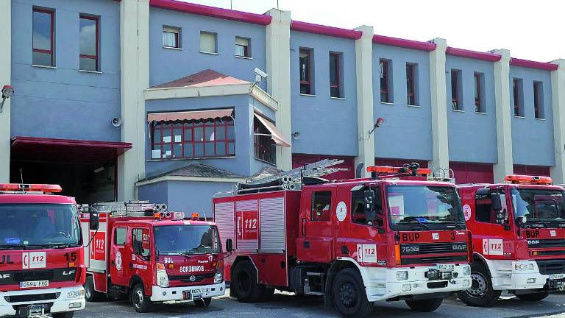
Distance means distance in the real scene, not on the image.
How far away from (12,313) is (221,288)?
15.1 feet

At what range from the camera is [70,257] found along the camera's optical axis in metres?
11.7

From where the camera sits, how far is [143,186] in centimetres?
2497

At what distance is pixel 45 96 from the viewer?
79.7ft

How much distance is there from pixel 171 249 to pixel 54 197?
2.85 meters

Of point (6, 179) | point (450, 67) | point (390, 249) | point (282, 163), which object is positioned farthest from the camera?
point (450, 67)

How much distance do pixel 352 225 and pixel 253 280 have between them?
3.50 metres

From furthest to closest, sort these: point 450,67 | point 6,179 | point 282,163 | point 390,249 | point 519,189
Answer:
point 450,67 → point 282,163 → point 6,179 → point 519,189 → point 390,249

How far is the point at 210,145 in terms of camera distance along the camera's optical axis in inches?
997

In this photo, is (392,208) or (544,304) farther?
(544,304)

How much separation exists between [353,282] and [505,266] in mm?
3563

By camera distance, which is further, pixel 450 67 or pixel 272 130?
pixel 450 67

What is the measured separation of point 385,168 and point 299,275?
2.91m

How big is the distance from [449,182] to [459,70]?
22.0m

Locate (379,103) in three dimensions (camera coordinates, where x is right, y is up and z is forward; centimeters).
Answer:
(449, 258, 3161)

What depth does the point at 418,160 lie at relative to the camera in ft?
108

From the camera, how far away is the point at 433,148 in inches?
1304

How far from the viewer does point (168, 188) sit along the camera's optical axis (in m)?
23.4

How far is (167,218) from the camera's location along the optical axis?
15.1 metres

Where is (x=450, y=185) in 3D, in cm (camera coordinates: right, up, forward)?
(325, -50, 1316)

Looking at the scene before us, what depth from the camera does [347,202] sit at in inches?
518

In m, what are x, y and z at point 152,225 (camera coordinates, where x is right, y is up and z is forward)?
(-2.68, -1.37, 14.04)

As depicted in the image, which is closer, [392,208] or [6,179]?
[392,208]
